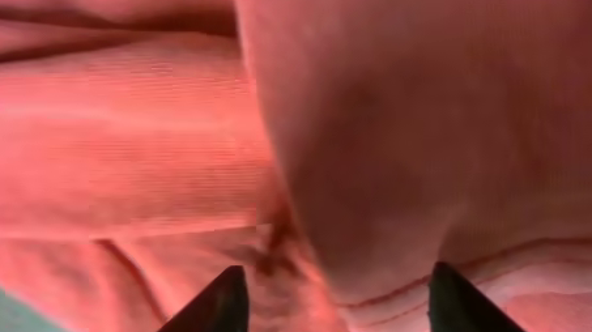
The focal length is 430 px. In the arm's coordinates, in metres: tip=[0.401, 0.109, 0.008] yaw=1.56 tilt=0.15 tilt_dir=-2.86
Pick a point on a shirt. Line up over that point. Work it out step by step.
Shirt: pixel (394, 301)
Going straight down, the gripper lands at: (338, 257)
Gap right in the image ≈ 0.015 m
Gap up in the image ≈ -0.013 m
Image right, in the arm's axes = (cos(yaw), sin(yaw)) = (cos(1.56), sin(1.56)) = (0.011, 1.000)
Image up, in the arm's axes = (-sin(yaw), cos(yaw)) = (-1.000, 0.011)
Move = gap right × image right + gap up × image up = 0.015 × (0.011, 1.000) + (-0.013) × (-1.000, 0.011) = (0.013, 0.015) m
Goal = tip + move = (0.401, 0.109) + (0.013, 0.015) = (0.414, 0.124) m
Length of the move = √(0.013² + 0.015²) = 0.01985 m
Lined up before moving (within 0.02 m)? 0.01985 < 0.02, so yes
